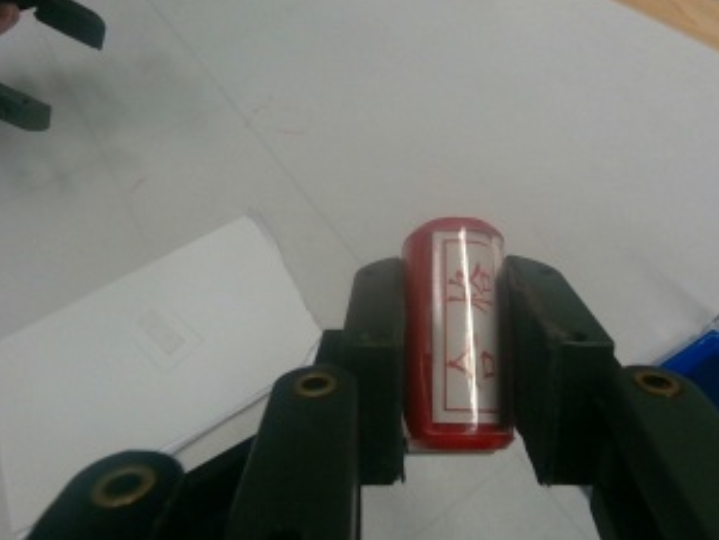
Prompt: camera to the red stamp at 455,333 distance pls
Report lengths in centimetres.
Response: 9.2 cm

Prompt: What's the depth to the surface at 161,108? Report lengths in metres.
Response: 0.385 m

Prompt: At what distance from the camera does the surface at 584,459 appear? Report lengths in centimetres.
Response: 7.4 cm

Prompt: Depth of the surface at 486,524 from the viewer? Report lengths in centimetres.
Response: 19.5 cm

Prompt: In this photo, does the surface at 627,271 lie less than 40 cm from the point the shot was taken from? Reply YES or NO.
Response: YES

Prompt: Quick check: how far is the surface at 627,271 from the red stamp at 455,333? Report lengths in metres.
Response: 0.196 m

